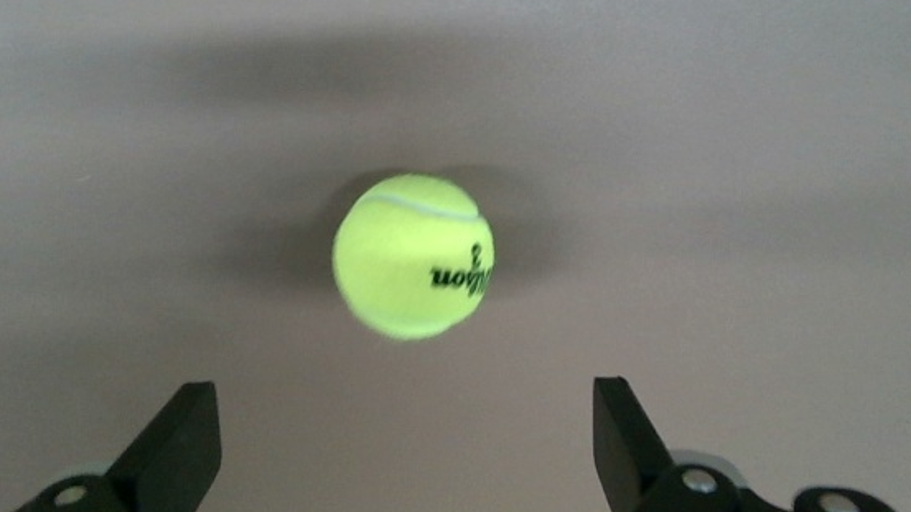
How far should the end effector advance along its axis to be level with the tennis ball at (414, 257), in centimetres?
about 9.0 centimetres
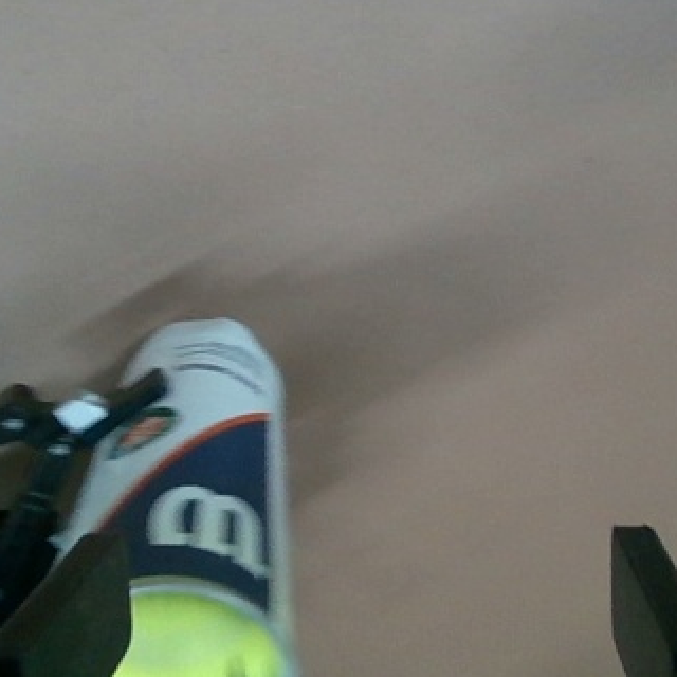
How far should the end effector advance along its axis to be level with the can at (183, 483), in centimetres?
about 10.4 centimetres
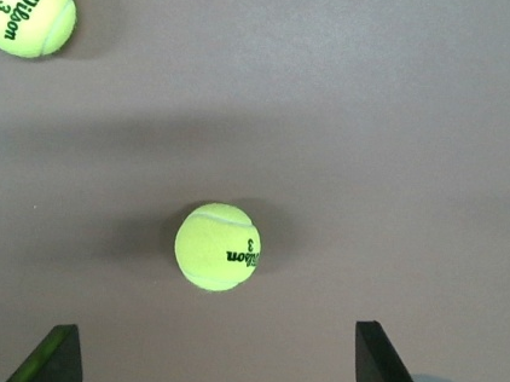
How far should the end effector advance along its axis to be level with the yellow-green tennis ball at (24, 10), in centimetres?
about 17.1 centimetres
